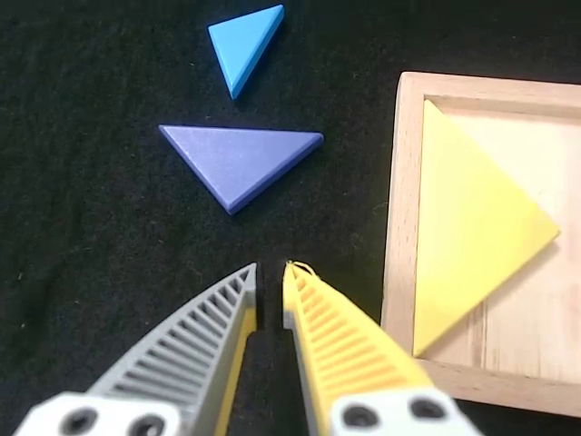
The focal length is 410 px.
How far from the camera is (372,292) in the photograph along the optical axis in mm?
148

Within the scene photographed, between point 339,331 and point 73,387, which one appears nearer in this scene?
point 339,331

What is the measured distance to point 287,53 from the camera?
0.588 ft

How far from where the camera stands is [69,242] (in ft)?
0.531

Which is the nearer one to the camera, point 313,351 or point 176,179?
point 313,351

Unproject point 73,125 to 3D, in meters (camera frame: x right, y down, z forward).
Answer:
(-0.088, -0.037, 0.177)

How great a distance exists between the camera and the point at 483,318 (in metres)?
0.142

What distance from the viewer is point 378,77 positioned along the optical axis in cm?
17.3

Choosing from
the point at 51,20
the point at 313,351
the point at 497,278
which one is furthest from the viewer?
the point at 51,20

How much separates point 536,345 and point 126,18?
0.212 metres

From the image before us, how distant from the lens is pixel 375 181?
16.0 cm

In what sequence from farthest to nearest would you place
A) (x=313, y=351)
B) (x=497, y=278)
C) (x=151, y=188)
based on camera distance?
(x=151, y=188)
(x=497, y=278)
(x=313, y=351)

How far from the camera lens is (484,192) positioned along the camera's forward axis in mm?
152

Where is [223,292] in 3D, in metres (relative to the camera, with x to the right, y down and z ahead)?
(-0.016, 0.023, 0.120)

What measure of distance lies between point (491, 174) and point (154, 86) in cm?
14.1

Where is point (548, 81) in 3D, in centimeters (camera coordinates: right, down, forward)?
(10.8, -5.3, 16.6)

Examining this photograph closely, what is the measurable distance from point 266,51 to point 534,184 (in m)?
0.120

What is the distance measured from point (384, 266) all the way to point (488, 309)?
0.123ft

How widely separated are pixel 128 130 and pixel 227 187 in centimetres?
5.5

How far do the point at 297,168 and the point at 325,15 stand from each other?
7.3cm

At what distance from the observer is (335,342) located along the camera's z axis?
99 millimetres

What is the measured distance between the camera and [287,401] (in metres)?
0.141

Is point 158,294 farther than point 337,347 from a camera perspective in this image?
Yes
